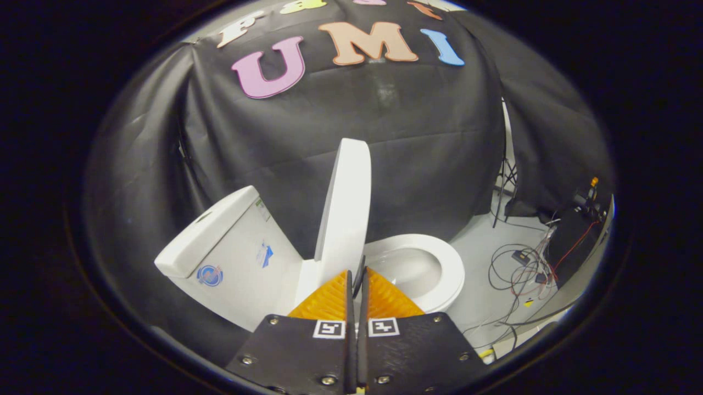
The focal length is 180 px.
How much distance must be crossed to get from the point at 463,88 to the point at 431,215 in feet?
2.506

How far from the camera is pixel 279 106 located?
557 mm

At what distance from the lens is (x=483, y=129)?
654 mm

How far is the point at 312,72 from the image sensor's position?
1.640 feet

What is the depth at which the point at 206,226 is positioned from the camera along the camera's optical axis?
0.217 m

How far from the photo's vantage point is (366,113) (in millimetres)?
613

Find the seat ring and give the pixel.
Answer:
[447, 271]

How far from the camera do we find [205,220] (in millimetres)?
239

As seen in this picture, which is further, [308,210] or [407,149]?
[308,210]

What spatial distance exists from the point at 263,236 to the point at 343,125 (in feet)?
1.722

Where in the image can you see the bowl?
[409, 269]

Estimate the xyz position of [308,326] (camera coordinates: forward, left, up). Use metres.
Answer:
(0.061, 0.022, -0.063)

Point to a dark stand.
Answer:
[504, 182]

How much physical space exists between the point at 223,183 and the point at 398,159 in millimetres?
716

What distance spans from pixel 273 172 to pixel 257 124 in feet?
0.814

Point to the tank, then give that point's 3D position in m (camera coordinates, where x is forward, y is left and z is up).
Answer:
(230,258), at (0.255, 0.227, -0.111)

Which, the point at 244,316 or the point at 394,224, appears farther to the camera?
the point at 394,224

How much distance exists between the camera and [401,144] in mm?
680

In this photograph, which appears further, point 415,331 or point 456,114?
point 456,114

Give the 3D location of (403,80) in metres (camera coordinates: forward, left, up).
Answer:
(0.543, -0.192, 0.581)

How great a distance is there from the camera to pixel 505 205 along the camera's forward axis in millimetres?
1069
